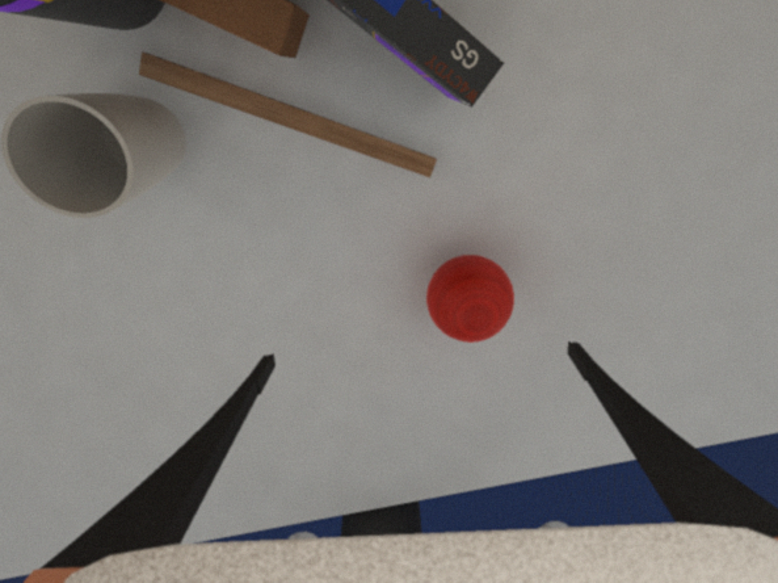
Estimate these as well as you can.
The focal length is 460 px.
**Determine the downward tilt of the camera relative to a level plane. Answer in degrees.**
64

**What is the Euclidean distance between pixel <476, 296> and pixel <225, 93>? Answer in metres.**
0.22

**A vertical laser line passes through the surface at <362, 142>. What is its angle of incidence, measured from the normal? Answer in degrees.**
1

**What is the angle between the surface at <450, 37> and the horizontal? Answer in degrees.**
0

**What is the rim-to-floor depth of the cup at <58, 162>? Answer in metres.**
0.08

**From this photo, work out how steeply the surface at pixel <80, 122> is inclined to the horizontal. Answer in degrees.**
86

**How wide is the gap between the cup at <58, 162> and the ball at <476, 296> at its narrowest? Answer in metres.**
0.19

